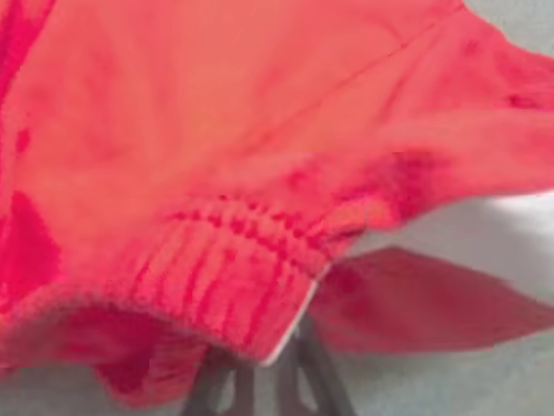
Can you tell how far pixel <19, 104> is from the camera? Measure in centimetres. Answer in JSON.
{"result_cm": 17.0}
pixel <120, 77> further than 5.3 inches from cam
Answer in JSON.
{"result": true}
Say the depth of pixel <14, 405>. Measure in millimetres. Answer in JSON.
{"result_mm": 149}
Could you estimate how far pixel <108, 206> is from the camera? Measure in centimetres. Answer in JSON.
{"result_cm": 16.5}
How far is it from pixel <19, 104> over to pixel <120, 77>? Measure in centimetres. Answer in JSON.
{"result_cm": 3.0}
